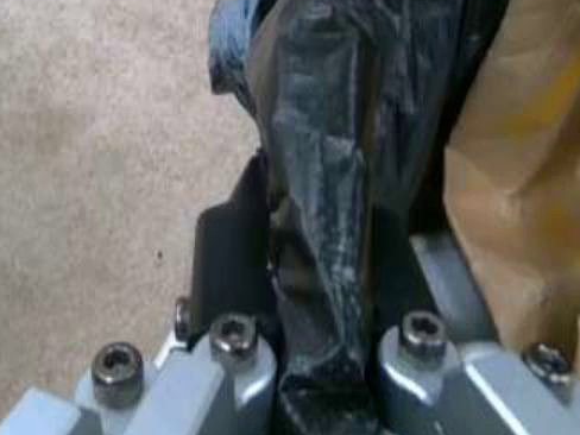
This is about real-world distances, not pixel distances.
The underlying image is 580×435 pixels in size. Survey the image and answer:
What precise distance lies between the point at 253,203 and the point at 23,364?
0.396m

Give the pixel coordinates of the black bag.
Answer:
[333,165]

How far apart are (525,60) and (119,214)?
453mm

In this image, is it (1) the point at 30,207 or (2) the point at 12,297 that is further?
(1) the point at 30,207

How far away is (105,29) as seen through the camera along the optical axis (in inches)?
27.05

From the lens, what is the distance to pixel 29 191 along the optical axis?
0.532 m

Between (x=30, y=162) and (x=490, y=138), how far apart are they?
0.481 metres

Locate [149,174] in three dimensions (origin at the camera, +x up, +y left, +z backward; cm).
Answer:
(3.4, 14.9, -59.7)

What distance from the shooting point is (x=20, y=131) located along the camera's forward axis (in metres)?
0.563

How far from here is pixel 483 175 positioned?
0.196 meters

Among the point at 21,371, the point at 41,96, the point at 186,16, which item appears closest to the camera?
the point at 21,371

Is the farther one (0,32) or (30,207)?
(0,32)

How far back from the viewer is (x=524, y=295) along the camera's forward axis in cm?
19.6

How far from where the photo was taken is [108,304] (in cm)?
50.5

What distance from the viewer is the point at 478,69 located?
0.572 ft

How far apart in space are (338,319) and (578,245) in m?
0.126

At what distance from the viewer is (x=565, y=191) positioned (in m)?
0.192

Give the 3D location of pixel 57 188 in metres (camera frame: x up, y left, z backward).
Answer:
(0.021, 0.227, -0.546)
